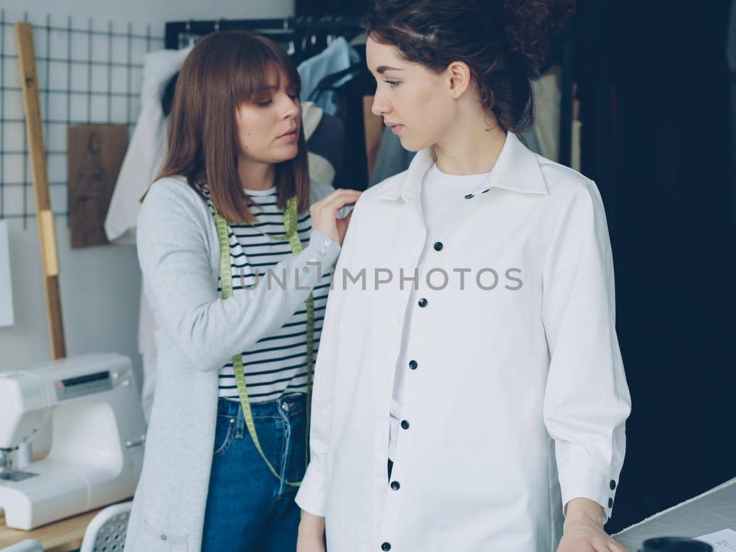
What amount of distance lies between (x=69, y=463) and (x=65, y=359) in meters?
0.25

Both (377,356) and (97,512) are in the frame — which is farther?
(97,512)

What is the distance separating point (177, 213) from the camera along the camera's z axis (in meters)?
1.56

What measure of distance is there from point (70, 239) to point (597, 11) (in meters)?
1.59

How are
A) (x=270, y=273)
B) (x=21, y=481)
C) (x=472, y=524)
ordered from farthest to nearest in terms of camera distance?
(x=21, y=481), (x=270, y=273), (x=472, y=524)

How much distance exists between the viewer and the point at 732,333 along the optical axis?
7.91ft

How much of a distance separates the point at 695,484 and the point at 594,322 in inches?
62.3

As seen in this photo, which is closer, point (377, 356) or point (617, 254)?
point (377, 356)

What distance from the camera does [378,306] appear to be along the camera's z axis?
1.31m

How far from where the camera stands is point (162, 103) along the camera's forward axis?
8.30ft

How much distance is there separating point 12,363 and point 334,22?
4.23ft

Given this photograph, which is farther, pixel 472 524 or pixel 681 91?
pixel 681 91

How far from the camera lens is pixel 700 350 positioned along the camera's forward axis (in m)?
2.44

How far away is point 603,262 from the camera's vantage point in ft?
3.85

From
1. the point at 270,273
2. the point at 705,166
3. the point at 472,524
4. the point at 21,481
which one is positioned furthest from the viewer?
the point at 705,166

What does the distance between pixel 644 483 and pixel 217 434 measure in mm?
1431

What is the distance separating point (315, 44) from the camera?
8.56 feet

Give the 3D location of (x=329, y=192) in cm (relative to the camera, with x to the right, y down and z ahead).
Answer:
(-8, -18, 194)

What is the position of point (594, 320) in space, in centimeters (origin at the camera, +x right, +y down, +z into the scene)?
(29, 6, 114)

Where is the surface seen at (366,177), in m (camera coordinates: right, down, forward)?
(0.00, -0.27, 2.50)

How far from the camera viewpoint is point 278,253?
1679mm

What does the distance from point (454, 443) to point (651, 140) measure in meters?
1.48

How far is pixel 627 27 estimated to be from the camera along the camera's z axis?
2396mm
